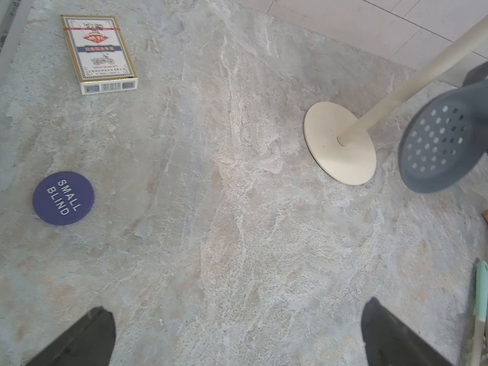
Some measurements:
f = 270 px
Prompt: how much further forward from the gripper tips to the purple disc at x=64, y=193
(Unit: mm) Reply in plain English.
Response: Only counting the approach direction, the purple disc at x=64, y=193 is forward of the fingertip plane by 142 millimeters.

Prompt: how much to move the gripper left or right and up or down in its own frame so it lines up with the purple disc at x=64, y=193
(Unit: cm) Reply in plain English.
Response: The alignment correction needed for the purple disc at x=64, y=193 in the gripper frame is 16 centimeters left and 4 centimeters down.

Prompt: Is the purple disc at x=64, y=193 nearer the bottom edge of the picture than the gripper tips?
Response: No.

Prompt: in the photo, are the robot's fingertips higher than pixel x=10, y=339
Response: Yes.

